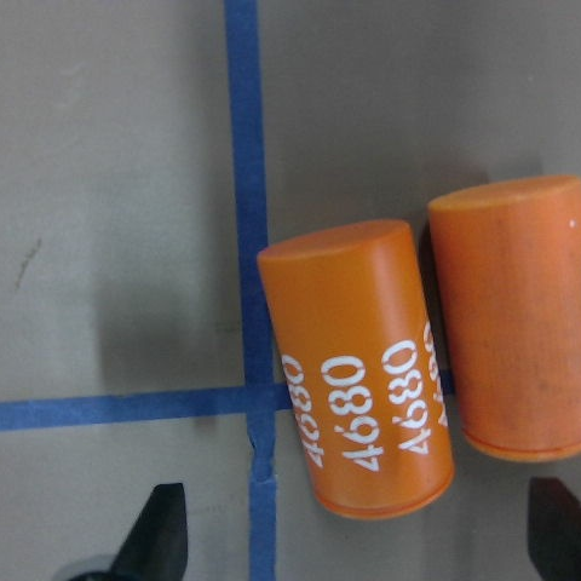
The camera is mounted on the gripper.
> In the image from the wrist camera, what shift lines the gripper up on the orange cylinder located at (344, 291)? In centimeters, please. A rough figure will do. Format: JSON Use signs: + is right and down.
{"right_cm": 0, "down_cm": -6}
